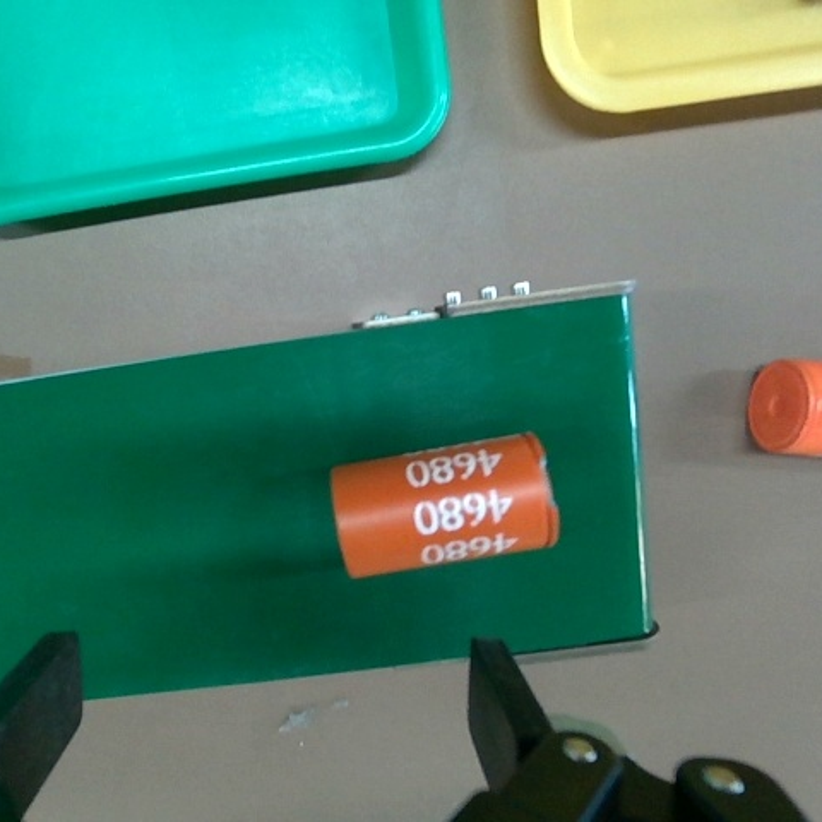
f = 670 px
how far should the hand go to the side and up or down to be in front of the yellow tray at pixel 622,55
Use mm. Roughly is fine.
155 to the right; 213 up
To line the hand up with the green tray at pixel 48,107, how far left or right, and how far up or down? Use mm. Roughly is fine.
125 to the left; 193 up
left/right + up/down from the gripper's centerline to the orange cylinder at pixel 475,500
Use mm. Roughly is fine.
67 to the right; 18 up
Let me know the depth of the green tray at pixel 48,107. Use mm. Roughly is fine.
329
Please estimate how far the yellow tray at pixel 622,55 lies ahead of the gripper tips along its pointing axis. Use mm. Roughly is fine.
176
